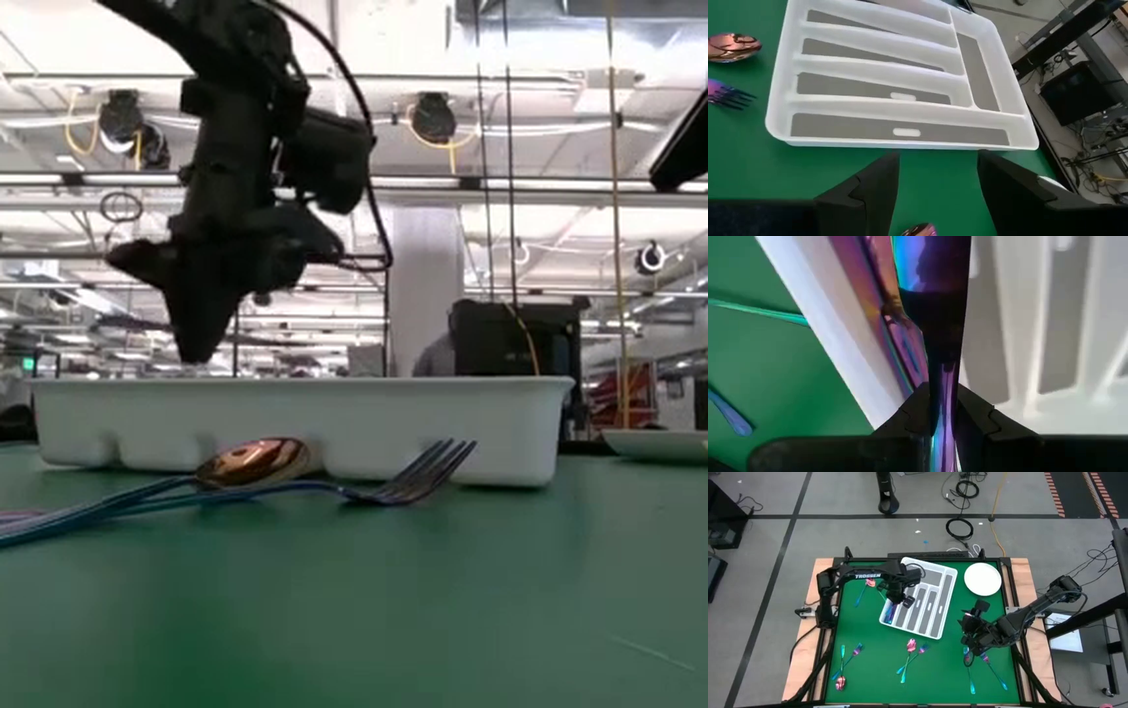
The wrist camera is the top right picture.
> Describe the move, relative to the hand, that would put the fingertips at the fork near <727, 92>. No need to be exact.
left: 216mm; up: 4mm; forward: 124mm
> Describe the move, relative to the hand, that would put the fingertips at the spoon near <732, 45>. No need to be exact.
left: 215mm; up: 50mm; forward: 147mm
